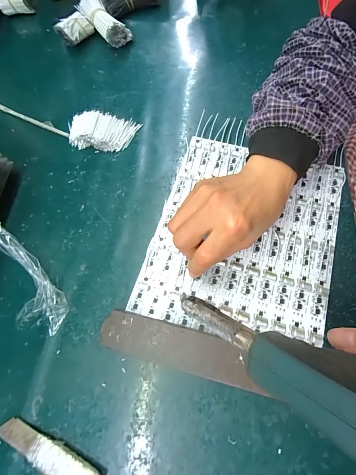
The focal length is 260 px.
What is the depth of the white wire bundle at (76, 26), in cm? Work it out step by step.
Edges: (62, 37), (87, 19)
True span ≈ 5.0 cm
Apparent span = √((87 − 62)² + (37 − 19)²) = 31 px
Distance from the camera = focal length × true span / apparent span = 260 × 5.0 / 31 = 41.9 cm
